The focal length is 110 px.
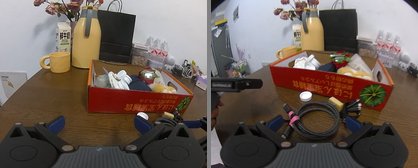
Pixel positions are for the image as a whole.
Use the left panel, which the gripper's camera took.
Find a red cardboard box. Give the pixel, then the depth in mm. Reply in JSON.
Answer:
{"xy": [129, 103], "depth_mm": 246}

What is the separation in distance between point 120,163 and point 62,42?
61.4 cm

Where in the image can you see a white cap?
(143, 115)

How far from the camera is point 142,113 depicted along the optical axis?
0.259 meters

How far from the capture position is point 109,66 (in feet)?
1.444

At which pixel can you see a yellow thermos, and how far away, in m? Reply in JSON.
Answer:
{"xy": [86, 36], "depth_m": 0.446}

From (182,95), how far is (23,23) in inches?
42.17

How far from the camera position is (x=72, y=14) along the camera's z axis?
1.724ft

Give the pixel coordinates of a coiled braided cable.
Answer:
(166, 121)

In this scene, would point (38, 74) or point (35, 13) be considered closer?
point (38, 74)

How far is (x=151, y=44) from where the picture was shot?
701 mm

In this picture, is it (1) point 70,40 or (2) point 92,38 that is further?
(1) point 70,40

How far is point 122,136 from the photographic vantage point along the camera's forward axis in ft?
0.664

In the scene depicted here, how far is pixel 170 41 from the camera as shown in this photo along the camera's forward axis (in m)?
0.703

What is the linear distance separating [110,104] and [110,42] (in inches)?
18.77

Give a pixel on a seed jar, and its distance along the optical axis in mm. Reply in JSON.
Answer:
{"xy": [139, 56], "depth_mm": 635}

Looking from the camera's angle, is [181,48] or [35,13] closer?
[35,13]

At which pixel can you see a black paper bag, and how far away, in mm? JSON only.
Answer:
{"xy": [116, 36], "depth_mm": 599}

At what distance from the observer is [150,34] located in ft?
2.260

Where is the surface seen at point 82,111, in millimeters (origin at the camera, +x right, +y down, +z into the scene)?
(-53, 67, 257)

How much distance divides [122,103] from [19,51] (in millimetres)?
946

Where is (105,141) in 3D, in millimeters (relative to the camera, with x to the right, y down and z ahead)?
(4, 111, 187)

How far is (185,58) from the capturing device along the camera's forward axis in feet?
2.494
